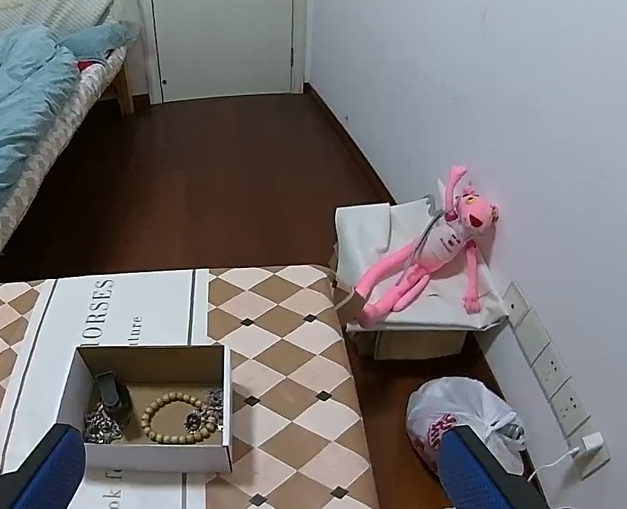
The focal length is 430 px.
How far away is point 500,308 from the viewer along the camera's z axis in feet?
2.93

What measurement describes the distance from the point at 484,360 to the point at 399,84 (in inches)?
35.06

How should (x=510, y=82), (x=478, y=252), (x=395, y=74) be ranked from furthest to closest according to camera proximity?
(x=395, y=74)
(x=478, y=252)
(x=510, y=82)

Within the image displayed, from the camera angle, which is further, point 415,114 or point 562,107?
point 415,114

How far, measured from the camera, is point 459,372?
100.7 cm

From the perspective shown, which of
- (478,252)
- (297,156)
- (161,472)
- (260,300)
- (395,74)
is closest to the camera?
(161,472)

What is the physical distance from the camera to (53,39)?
4.404 feet

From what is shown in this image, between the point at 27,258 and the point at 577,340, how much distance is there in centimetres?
159.4

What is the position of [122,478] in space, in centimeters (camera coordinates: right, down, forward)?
(-19.5, 23.0, 36.4)

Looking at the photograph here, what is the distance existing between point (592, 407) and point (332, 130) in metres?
1.80

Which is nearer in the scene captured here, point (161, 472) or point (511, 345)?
point (161, 472)

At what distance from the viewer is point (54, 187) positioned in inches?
62.98

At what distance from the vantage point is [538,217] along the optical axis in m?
0.78

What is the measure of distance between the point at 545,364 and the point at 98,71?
5.914 feet

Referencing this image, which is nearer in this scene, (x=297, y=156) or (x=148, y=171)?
(x=148, y=171)

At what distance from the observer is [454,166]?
42.08 inches

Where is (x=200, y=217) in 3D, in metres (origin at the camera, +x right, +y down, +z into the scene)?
(-0.397, -0.135, 1.480)

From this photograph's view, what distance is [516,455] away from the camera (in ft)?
2.48

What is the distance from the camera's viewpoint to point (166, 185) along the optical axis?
1630 mm

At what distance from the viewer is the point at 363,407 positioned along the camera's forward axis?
0.94 m

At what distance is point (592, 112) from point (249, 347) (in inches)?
26.68

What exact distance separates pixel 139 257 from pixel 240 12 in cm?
163.2

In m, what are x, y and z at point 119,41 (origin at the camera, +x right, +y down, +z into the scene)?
(-0.896, -1.073, 1.741)
